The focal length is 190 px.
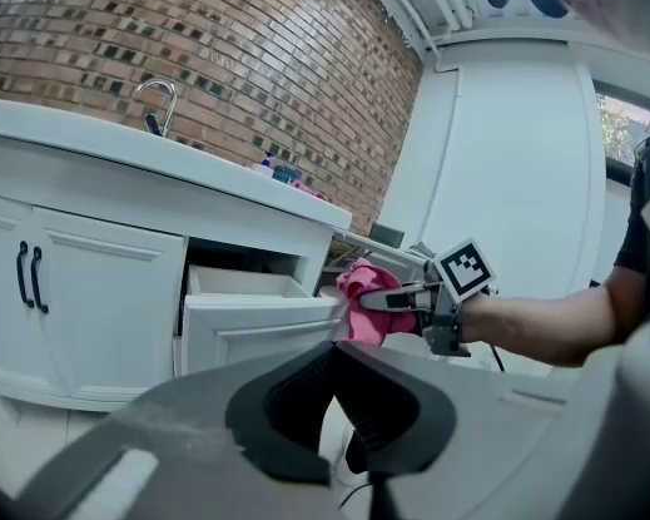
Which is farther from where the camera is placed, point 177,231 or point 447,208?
point 447,208

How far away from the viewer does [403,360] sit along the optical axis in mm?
84

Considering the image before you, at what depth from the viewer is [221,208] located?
1.032 ft

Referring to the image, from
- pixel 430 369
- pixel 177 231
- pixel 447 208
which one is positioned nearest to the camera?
pixel 430 369

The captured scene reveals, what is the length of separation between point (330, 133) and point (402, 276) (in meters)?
0.951

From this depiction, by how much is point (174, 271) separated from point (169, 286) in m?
0.033

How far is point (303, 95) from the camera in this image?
699 millimetres

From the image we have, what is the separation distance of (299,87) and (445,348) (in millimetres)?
1064

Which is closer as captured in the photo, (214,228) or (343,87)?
(214,228)

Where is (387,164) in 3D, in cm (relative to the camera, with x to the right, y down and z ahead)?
(45.6, -68.4, 122.7)

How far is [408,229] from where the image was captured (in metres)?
1.216

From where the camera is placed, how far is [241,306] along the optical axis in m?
0.188

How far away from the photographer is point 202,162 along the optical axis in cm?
23.6

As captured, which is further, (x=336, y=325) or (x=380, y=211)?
(x=380, y=211)

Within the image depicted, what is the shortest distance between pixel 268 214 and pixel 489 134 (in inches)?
56.51

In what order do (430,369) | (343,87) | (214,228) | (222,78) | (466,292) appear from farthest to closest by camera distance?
(343,87)
(222,78)
(214,228)
(466,292)
(430,369)

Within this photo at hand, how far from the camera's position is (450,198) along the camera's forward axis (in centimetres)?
102.3

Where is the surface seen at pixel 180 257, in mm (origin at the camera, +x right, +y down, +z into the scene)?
(-266, 0, 301)

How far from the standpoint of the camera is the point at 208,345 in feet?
0.588

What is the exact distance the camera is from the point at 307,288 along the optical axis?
51.9cm

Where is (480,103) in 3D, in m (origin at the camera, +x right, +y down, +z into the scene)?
(1.096, -1.067, 0.832)

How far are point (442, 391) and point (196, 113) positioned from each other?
89.3 cm

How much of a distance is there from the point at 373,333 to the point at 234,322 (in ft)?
0.618
